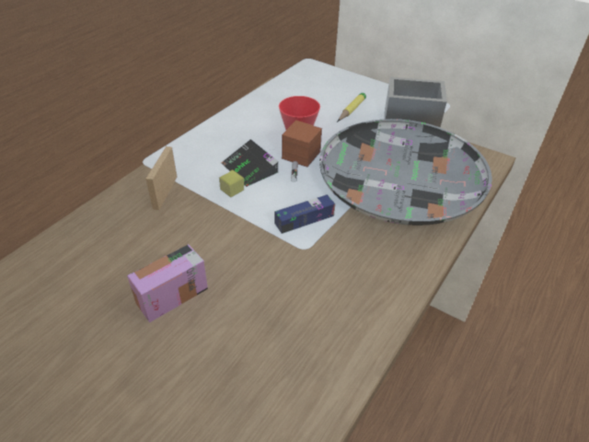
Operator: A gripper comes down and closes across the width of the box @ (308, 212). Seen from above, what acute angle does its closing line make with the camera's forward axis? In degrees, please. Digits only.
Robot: 27
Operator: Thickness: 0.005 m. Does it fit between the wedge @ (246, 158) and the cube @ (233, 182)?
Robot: yes
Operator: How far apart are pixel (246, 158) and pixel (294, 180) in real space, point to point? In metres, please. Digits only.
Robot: 0.095
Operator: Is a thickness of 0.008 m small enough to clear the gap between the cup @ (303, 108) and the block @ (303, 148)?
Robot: no
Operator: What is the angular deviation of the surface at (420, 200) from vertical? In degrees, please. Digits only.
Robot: 90
